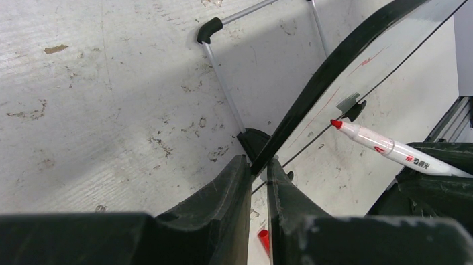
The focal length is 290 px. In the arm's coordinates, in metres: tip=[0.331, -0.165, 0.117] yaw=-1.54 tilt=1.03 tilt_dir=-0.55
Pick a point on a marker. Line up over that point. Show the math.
Marker: at (394, 150)
Where the gripper would land: (170, 142)
Offset right in the picture ≈ 0.042 m
Offset up in the picture ≈ 0.009 m (measured parallel to the ground, though from here the point appears below the landing spot)
Picture right, in the arm's axes = (cos(yaw), sin(yaw)) = (cos(-1.54), sin(-1.54)) = (0.031, -1.000)
Picture up, in the arm's axes = (-sin(yaw), cos(yaw)) = (1.000, 0.031)
Move = offset right × picture right + offset up × picture up = 0.042 × (0.031, -1.000) + 0.009 × (1.000, 0.031) = (0.010, -0.042) m
Goal = tip + move = (0.331, -0.165) + (0.010, -0.042) = (0.341, -0.207) m
Length of the move = √(0.010² + (-0.042)²) = 0.043 m
Already lined up (within 0.02 m)? 0.043 ≥ 0.02, so no
